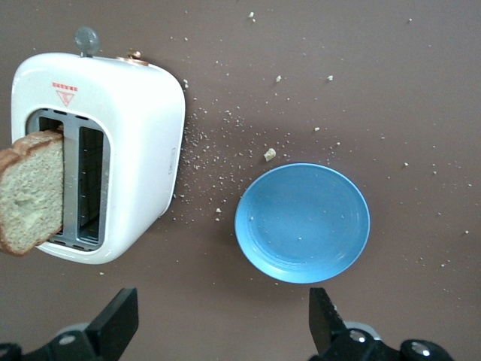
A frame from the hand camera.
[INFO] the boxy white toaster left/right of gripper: left
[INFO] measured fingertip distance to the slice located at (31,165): 21.4 centimeters
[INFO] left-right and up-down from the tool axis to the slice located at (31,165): left by 17.7 centimeters, then up by 7.0 centimeters
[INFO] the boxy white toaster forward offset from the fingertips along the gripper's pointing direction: 11.3 centimeters
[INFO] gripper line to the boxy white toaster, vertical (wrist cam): up by 12.2 centimeters
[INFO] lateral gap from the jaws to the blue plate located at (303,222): right by 10.2 centimeters
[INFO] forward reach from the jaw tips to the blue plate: 28.3 centimeters
